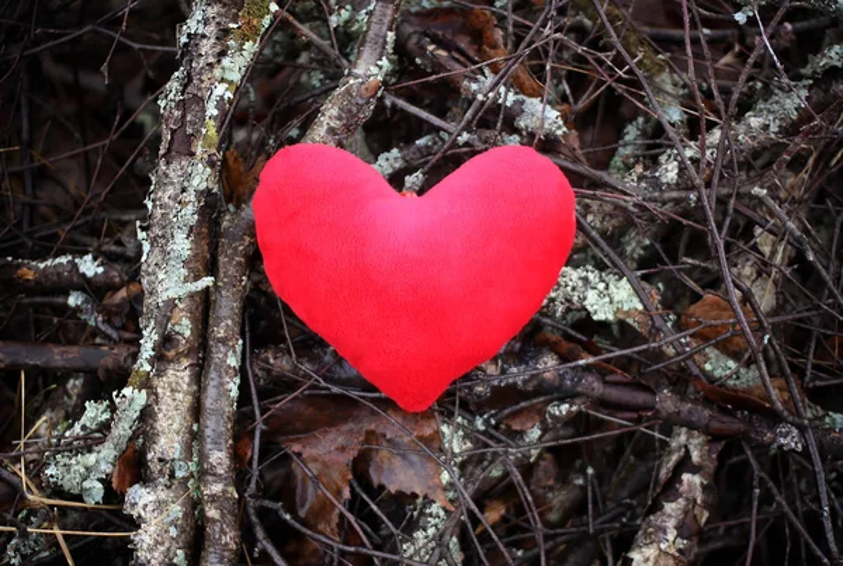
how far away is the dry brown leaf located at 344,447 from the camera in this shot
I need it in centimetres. 74.5 centimetres
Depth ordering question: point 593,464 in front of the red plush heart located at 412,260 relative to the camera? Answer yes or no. No
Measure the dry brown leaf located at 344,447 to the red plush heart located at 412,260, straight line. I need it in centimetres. 17.0 centimetres
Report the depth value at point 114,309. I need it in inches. 31.0 inches
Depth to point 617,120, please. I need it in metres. 0.882 metres
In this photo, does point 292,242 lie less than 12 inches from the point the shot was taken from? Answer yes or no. No
